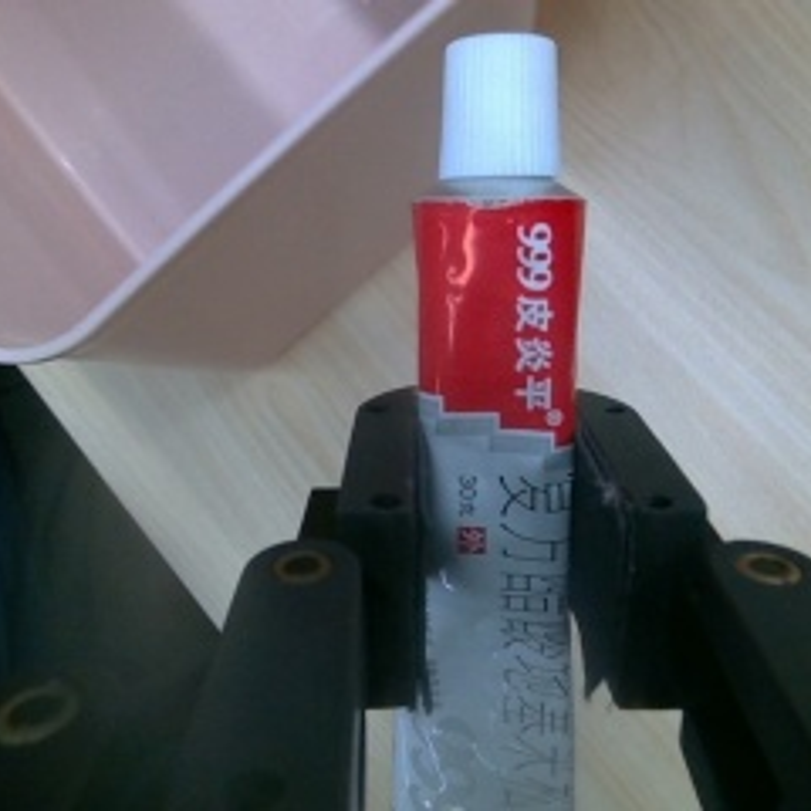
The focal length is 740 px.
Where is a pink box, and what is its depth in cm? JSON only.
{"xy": [123, 174], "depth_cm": 28.0}
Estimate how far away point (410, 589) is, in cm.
7.8
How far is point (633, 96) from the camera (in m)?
0.252
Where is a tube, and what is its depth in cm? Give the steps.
Position in the image: (488, 734)
Opposite edges: (419, 421), (571, 424)
Apparent size = √((571 − 419)² + (424 − 421)²) = 152 px
Actual size ≈ 1.8 cm
Distance = focal length × actual size / apparent size = 740 × 1.8 / 152 = 8.8 cm
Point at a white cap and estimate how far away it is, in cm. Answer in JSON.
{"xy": [501, 109], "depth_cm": 8.4}
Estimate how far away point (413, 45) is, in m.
0.142
